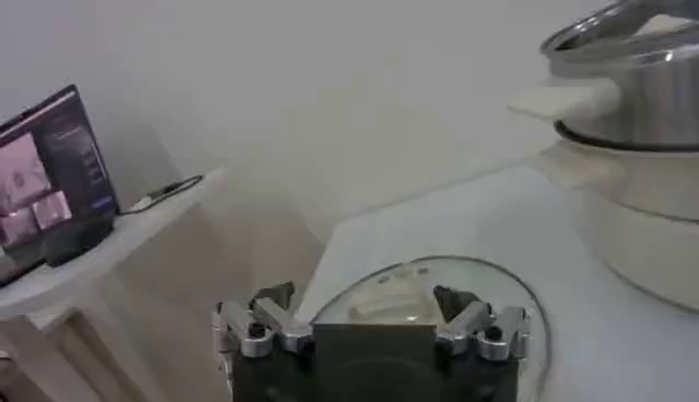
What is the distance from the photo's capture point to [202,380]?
1.12 meters

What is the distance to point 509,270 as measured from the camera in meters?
0.42

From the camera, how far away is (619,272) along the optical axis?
0.33 metres

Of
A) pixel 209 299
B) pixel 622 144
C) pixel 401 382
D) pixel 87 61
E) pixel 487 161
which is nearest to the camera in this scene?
pixel 401 382

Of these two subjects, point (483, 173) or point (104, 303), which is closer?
point (483, 173)

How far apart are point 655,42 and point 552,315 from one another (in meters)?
0.24

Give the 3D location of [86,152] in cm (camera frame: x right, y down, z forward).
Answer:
(-48.9, -9.2, 67.2)

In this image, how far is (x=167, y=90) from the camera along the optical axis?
0.75 meters

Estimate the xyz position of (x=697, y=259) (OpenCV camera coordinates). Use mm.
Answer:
(245, 41, 252)

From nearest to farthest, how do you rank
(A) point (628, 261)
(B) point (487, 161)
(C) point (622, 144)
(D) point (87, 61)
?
(C) point (622, 144) < (A) point (628, 261) < (B) point (487, 161) < (D) point (87, 61)

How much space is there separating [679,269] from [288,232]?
68.3cm

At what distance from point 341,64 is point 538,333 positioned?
0.53 m

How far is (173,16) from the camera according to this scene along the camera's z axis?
686 mm

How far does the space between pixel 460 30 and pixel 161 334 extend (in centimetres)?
111.5

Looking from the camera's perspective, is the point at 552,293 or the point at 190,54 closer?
the point at 552,293

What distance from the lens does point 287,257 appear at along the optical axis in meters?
0.86

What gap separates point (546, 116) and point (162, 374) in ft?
4.30

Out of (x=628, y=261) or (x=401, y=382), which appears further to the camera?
(x=628, y=261)

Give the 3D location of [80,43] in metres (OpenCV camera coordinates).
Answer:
(-0.558, -0.331, 0.748)

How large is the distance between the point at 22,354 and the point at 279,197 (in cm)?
59.3

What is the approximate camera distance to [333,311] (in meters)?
0.48

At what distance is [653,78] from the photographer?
0.22 metres

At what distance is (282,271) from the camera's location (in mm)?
882
